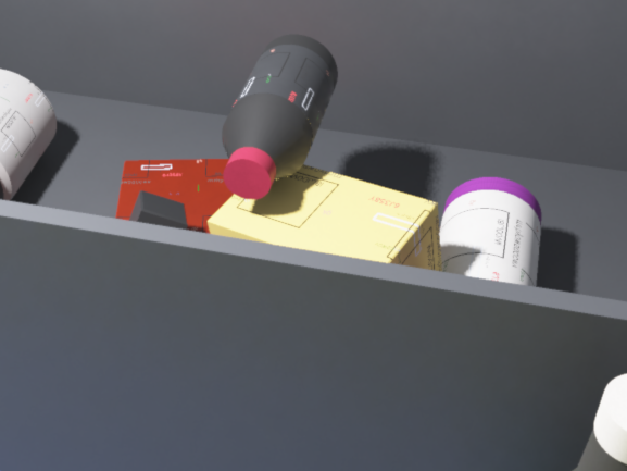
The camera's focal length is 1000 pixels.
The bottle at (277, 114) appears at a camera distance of 618 mm.
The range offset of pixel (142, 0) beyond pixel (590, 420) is 366 mm.
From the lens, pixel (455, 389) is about 467 mm away.
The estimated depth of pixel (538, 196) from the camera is 810 mm.
